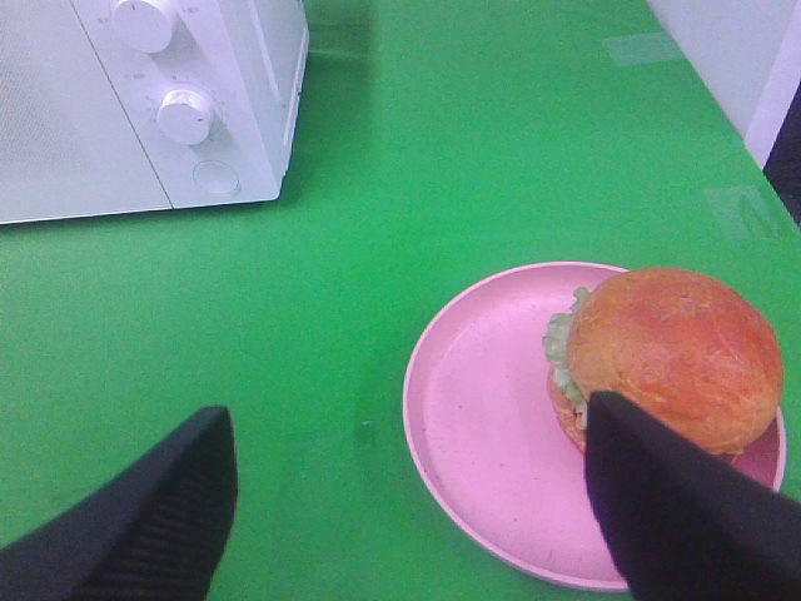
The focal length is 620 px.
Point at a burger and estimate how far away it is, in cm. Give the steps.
Location: (670, 352)
Edge pixels: (546, 354), (783, 366)
Size in pixels = √((783 - 546)² + (366 - 354)²) = 237 px
Actual size ≈ 11.6 cm
Depth = focal length · actual size / size in pixels = 620 · 11.6 / 237 = 30.3 cm
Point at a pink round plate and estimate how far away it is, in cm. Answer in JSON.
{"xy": [482, 401], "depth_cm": 39.3}
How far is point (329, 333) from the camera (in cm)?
44.2
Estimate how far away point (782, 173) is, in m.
0.579
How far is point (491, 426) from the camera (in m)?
0.382
